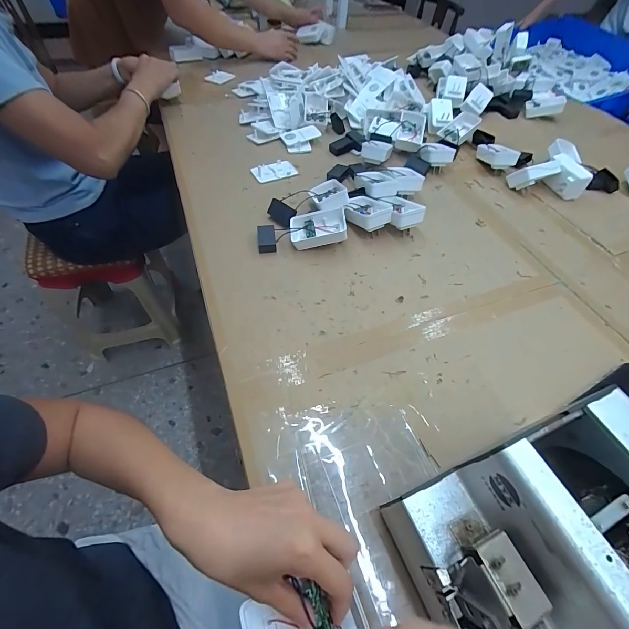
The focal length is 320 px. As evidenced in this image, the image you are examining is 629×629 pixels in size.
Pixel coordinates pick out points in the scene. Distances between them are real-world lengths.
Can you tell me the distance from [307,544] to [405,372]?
9.06 inches

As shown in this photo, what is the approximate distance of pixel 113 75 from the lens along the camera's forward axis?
791 mm

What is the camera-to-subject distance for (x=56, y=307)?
4.304 ft

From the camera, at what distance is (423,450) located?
34.4cm

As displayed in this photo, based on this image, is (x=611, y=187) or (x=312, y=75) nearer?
(x=611, y=187)

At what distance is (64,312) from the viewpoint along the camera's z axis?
130.8 centimetres

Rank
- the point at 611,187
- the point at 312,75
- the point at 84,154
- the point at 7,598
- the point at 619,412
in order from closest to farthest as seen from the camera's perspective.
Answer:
the point at 7,598
the point at 619,412
the point at 84,154
the point at 611,187
the point at 312,75

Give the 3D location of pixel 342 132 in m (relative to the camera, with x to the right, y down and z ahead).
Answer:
(0.067, -0.441, 0.763)

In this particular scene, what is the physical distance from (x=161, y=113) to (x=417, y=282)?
28.94 inches

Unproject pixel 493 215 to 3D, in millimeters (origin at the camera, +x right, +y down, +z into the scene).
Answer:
(344, -192, 608)

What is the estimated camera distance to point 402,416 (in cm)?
36.2

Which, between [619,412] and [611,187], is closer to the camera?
[619,412]

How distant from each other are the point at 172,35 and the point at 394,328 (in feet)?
4.012

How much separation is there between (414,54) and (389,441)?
1.206 metres

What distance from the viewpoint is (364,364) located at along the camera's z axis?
0.402 m

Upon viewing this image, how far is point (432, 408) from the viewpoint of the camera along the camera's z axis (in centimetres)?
37.3

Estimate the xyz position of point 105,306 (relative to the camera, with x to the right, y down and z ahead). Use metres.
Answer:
(-0.884, -0.034, 1.336)

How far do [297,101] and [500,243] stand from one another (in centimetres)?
54.2

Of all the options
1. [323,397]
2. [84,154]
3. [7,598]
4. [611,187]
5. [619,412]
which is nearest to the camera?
[7,598]

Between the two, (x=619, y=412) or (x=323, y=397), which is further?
(x=323, y=397)

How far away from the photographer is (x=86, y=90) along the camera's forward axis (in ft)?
2.651

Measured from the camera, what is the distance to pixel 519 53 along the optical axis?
0.953 meters

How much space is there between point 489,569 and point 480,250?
46.7cm
